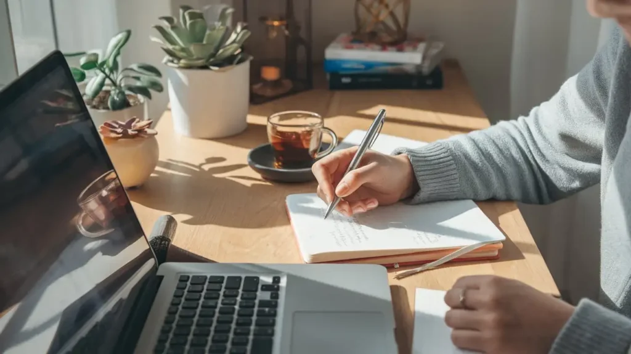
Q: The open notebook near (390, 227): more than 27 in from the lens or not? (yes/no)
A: yes
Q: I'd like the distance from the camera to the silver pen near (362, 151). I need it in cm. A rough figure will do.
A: 114
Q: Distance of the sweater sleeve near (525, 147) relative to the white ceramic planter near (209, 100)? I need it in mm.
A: 410
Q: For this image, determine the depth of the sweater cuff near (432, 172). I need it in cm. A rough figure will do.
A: 115
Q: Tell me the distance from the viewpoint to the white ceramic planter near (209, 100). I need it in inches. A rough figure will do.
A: 53
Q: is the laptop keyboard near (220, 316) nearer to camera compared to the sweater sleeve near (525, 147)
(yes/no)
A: yes
